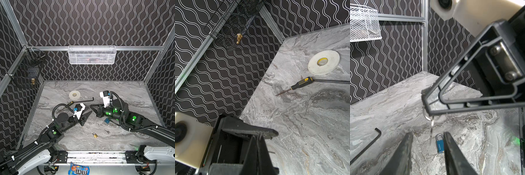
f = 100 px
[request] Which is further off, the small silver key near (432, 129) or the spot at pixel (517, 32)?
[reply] The small silver key near (432, 129).
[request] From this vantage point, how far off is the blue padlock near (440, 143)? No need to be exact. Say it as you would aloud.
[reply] Three hundred sixty-two millimetres.
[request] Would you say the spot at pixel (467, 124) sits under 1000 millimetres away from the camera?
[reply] Yes.
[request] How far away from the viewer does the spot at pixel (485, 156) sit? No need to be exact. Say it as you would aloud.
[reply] Three hundred sixty-one millimetres.
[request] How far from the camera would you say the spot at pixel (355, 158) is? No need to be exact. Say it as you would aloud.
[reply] Three hundred five millimetres.
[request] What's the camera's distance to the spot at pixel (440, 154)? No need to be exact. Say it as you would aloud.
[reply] Three hundred forty-nine millimetres.
